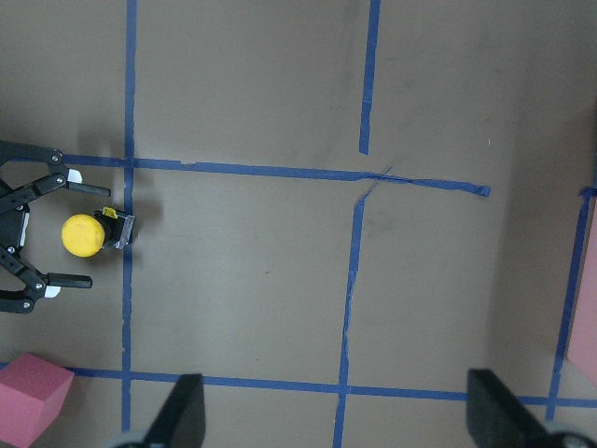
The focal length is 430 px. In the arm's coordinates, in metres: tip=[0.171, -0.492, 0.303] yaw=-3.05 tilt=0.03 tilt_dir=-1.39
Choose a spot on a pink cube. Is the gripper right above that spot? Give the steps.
Pink cube: pixel (34, 385)
Going straight down, the gripper lands at: (314, 257)
Error right in the image ~ -0.292 m
Error up in the image ~ -0.121 m
Image right, in the arm's axes = (cos(yaw), sin(yaw)) = (cos(-3.05), sin(-3.05)) = (-0.996, -0.091)
Image up, in the arm's axes = (-sin(yaw), cos(yaw)) = (0.091, -0.996)
Move = error right * image right + error up * image up = -0.292 * (-0.996, -0.091) + (-0.121) * (0.091, -0.996) = (0.280, 0.147) m
Goal = tip + move = (0.171, -0.492) + (0.280, 0.147) = (0.451, -0.345) m
Length of the move = sqrt(0.280**2 + 0.147**2) = 0.316 m
Lined up (within 0.02 m)? 0.316 >= 0.02, so no
